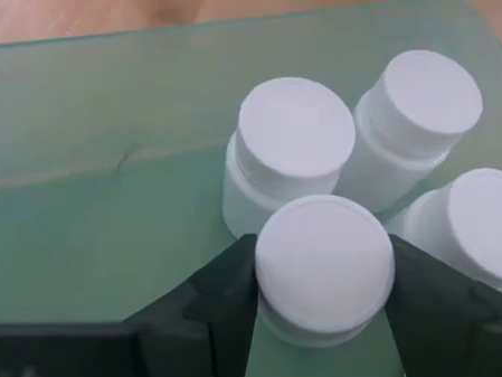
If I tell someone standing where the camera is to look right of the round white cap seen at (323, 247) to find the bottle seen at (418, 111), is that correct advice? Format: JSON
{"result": "yes"}
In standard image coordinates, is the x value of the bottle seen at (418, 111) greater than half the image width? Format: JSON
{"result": "yes"}
